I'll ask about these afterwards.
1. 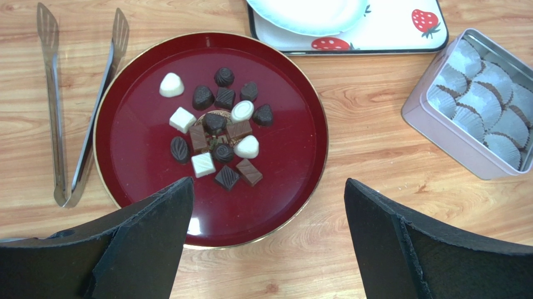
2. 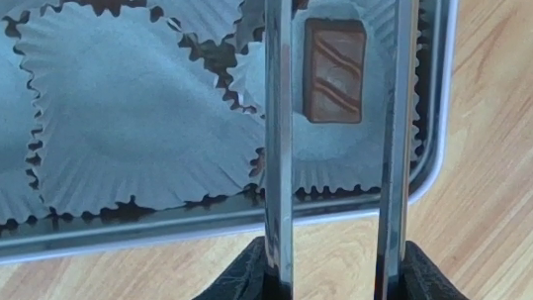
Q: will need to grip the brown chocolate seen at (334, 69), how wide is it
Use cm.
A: around 2.0 cm
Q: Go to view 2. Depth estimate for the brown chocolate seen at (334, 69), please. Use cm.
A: around 21.6 cm
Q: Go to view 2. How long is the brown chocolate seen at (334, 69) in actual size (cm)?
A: around 3.5 cm
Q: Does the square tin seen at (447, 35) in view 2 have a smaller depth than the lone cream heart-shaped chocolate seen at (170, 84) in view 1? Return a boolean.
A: true
